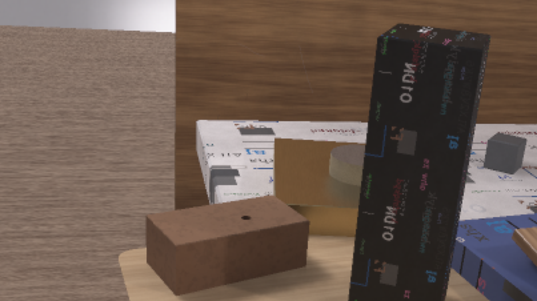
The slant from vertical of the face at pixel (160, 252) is 0°.
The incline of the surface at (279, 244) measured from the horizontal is 90°.
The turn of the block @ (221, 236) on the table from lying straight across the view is 29°.
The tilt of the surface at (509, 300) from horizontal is 90°.
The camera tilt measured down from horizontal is 19°.
